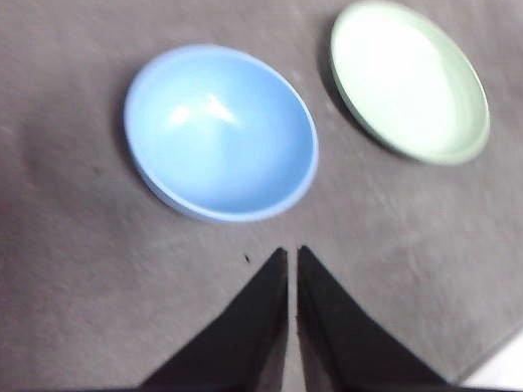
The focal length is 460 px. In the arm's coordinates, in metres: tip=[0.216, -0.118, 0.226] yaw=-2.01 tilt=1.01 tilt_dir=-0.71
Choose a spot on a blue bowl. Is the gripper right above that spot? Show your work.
Blue bowl: at (222, 134)
Spot straight below the gripper: (165, 374)
Offset right in the image ≈ 0.015 m
Offset up in the image ≈ 0.172 m
Image right, in the arm's axes = (cos(yaw), sin(yaw)) = (cos(-2.01), sin(-2.01)) = (-0.425, -0.905)
Image up, in the arm's axes = (-sin(yaw), cos(yaw)) = (0.905, -0.425)
Move = offset right × image right + offset up × image up = 0.015 × (-0.425, -0.905) + 0.172 × (0.905, -0.425) = (0.149, -0.087) m
New position = tip + move = (0.216, -0.118) + (0.149, -0.087) = (0.365, -0.205) m
Length of the move = √(0.149² + (-0.087)²) = 0.173 m
Lined up (within 0.02 m)? 0.173 ≥ 0.02, so no
